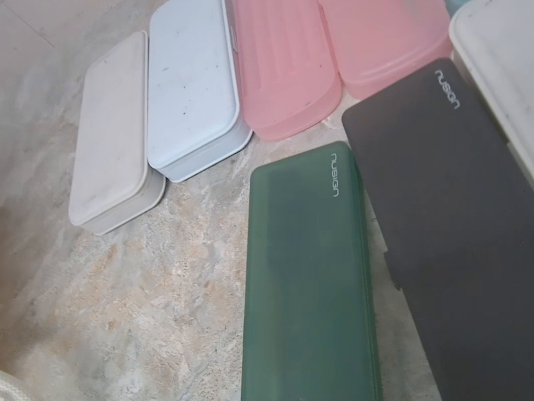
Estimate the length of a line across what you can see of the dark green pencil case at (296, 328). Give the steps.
Physical size ≈ 7.0 cm
Endpoints: (243, 328), (375, 328)
Apparent size = 375 - 243 = 132 px
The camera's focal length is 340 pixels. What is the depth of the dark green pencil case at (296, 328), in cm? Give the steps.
Distance from the camera = focal length · physical size / apparent size = 340 · 7.0 / 132 = 18.0 cm
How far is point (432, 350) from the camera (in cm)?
14.6
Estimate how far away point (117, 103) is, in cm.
31.7
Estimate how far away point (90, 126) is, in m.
0.324
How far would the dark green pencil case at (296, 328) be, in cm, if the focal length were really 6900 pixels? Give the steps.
Distance from the camera = focal length · physical size / apparent size = 6900 · 7.0 / 132 = 365.9 cm
